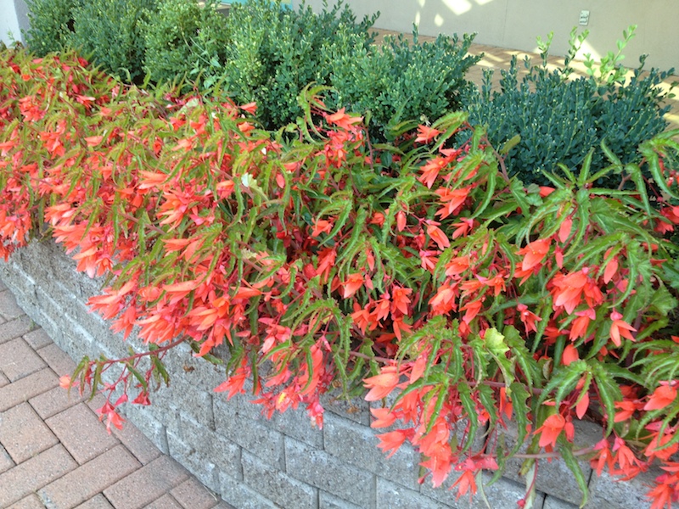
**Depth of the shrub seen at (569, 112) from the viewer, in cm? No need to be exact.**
Looks like 230 cm.

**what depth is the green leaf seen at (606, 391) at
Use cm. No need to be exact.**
Somewhere near 170 cm.

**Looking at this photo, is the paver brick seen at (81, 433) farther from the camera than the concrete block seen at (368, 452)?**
Yep

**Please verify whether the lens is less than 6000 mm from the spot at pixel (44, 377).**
Yep

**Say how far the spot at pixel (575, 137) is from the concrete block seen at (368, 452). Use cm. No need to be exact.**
They're about 86 cm apart.

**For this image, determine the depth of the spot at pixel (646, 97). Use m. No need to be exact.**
Around 2.34 m.

